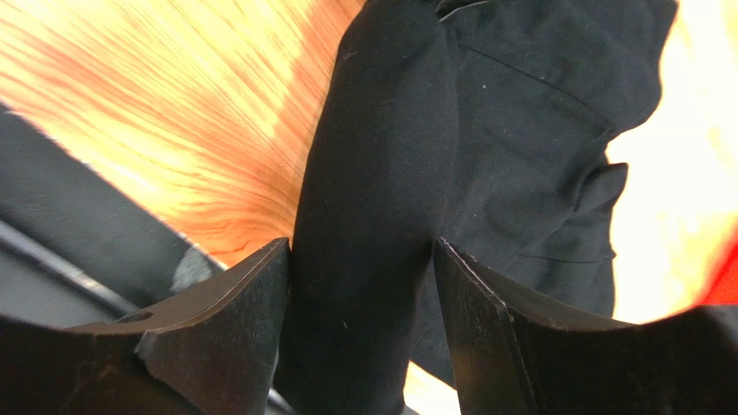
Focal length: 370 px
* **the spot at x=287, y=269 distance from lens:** 14.2 cm
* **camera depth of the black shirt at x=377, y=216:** 13.7 cm
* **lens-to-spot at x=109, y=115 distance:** 13.3 cm
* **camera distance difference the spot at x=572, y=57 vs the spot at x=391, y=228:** 8.4 cm
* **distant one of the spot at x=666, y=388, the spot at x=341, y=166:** the spot at x=341, y=166
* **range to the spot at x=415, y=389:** 22.2 cm
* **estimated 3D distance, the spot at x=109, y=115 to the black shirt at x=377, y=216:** 10.3 cm
